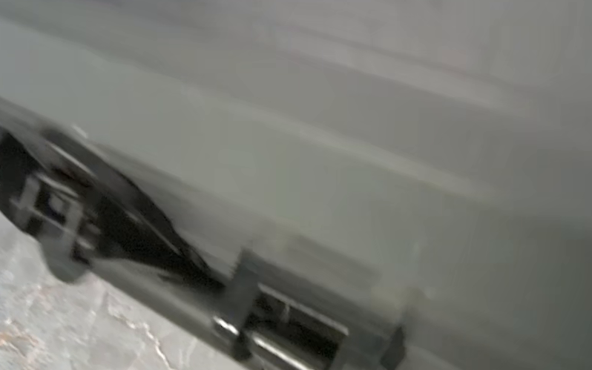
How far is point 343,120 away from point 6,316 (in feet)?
0.62

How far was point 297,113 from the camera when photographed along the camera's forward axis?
82 millimetres

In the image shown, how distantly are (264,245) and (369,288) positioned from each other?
0.076 ft

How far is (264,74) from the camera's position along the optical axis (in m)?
0.09

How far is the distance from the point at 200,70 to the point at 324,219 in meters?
0.03

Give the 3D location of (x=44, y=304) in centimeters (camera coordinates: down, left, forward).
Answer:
(4.7, 10.3, 20.1)

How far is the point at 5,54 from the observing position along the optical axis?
11.7 cm

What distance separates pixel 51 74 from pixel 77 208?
0.03m

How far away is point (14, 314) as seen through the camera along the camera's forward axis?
0.665 feet

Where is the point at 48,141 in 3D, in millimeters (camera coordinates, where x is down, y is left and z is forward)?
(-8, 57, 119)

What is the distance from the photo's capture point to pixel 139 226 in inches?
4.74

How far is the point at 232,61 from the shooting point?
91mm

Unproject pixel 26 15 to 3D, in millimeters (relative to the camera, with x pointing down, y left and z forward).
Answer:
(-33, 58, 115)

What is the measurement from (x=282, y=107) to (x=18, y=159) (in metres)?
0.10

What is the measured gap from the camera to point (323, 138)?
7.9 cm

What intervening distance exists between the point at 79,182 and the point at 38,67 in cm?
2.4

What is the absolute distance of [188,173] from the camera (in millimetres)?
94

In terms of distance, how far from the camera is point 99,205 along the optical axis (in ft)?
0.38
